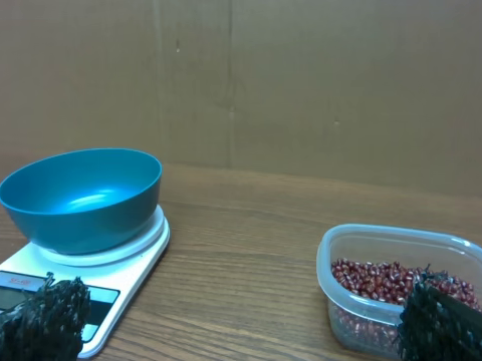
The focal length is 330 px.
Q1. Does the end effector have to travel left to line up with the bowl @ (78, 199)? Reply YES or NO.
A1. YES

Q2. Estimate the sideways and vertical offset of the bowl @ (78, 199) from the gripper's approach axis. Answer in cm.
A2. You'd move 22.5 cm to the left and 12.9 cm down.

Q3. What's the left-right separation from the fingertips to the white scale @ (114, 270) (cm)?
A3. 14.2 cm to the left, more or less.

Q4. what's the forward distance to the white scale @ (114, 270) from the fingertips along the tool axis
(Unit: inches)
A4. 7.8 in or so.

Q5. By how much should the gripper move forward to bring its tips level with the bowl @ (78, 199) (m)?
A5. Close to 0.302 m.

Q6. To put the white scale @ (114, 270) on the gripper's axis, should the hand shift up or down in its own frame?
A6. Shift down.

